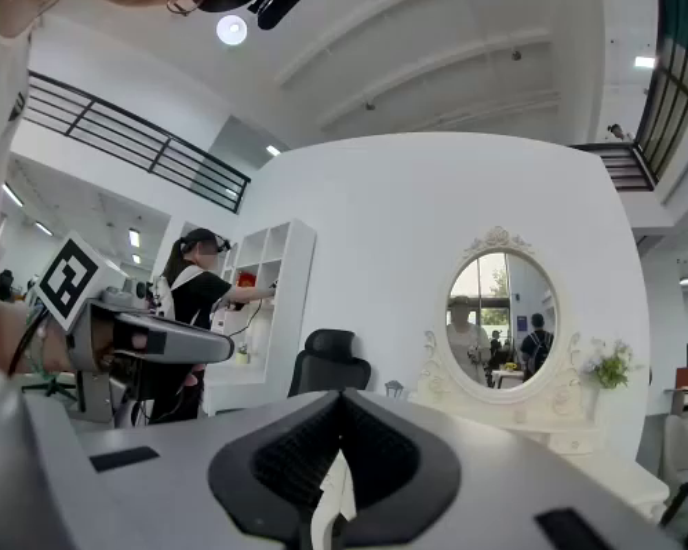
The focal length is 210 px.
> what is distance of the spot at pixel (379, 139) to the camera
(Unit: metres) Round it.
1.60 metres.
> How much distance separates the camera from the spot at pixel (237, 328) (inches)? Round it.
62 inches.
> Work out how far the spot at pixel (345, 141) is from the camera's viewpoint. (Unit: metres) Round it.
1.93 metres.
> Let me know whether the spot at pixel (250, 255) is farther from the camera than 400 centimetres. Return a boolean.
False
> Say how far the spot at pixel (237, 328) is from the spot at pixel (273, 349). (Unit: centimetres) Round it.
55 centimetres.
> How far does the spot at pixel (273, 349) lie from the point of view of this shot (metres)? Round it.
1.22 metres.
